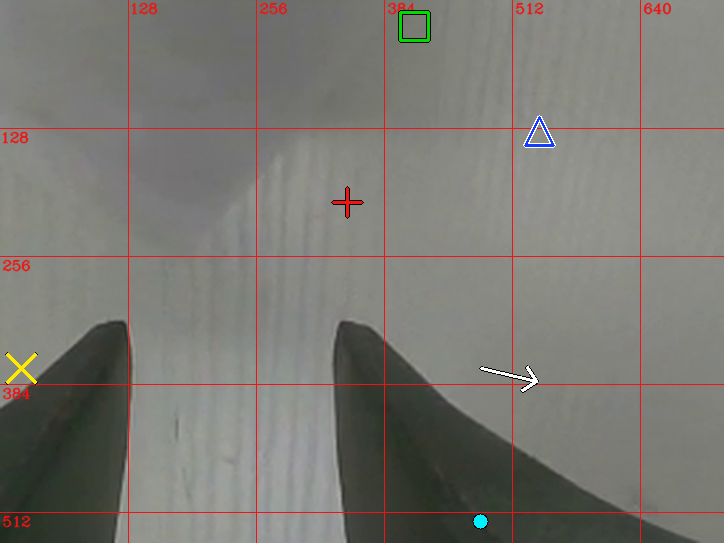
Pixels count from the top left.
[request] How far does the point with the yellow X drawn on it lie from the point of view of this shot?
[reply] approximately 22.3 cm
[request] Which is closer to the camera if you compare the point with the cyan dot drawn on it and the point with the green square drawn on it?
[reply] the point with the cyan dot drawn on it
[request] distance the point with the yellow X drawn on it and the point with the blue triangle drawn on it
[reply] approximately 12.5 cm
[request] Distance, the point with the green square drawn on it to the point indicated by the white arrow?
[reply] approximately 8.5 cm
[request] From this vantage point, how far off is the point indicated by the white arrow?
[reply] approximately 22.9 cm
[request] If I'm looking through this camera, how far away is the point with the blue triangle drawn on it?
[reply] approximately 20.2 cm
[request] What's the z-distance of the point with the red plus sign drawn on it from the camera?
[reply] approximately 20.7 cm
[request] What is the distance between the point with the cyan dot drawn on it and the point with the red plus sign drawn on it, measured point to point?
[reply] approximately 13.3 cm
